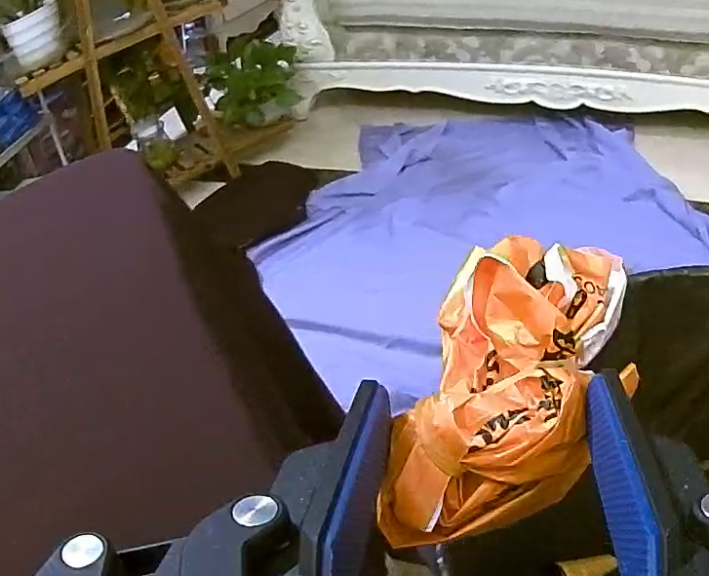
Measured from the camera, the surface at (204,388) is 22 cm away.
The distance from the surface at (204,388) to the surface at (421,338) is 84 cm.
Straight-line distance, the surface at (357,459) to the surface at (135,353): 17 cm.
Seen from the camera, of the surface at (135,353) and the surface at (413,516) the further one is the surface at (135,353).
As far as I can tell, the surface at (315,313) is 115 cm from the camera.
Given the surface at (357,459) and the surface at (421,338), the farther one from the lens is the surface at (421,338).
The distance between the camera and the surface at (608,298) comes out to 12 cm.
